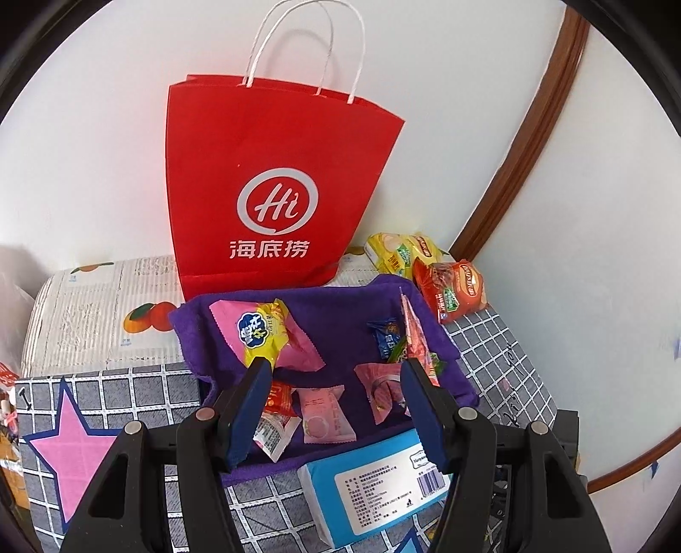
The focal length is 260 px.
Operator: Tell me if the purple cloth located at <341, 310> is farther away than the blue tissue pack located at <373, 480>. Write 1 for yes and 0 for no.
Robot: 1
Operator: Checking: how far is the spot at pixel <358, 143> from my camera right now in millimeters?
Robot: 225 mm
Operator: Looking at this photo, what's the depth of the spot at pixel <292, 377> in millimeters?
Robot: 290 mm
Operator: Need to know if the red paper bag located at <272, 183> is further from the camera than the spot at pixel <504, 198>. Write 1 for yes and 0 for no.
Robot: 0
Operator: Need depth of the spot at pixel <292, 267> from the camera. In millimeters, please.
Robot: 339 mm
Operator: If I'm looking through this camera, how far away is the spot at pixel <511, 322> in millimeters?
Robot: 607 mm
